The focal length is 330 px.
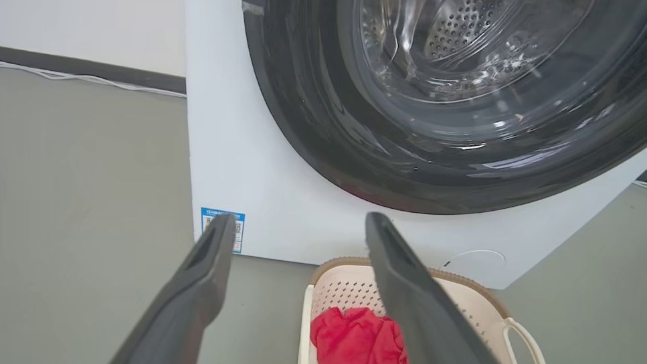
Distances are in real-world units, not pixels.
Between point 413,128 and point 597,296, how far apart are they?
0.63m

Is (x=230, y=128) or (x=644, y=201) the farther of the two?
(x=644, y=201)

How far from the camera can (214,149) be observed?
16.16 inches

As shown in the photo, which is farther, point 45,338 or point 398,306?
point 45,338

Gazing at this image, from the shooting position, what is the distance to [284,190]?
0.46m

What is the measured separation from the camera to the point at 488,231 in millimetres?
535

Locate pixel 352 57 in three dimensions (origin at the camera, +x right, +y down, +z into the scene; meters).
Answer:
(0.030, -0.133, 0.346)

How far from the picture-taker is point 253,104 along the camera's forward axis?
36.5 cm

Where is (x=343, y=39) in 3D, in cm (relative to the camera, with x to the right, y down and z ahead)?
(2.0, -14.6, 33.0)

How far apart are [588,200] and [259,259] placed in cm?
52.7

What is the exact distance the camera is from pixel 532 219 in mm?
518

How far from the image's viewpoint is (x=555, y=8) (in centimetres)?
35.4

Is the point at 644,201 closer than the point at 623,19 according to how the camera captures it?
No

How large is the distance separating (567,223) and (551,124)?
0.22 m

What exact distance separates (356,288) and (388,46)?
1.124 ft

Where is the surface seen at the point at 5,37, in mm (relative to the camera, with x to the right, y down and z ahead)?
(-905, -413, 830)

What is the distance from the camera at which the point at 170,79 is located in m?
0.88

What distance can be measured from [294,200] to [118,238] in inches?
13.39

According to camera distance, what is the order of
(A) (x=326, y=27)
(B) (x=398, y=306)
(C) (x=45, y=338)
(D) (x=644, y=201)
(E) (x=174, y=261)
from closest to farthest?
1. (B) (x=398, y=306)
2. (A) (x=326, y=27)
3. (C) (x=45, y=338)
4. (E) (x=174, y=261)
5. (D) (x=644, y=201)

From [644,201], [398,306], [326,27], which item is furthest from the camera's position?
[644,201]

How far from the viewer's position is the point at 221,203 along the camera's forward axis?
18.87 inches

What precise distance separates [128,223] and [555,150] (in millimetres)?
671

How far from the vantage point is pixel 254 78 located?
0.34 m
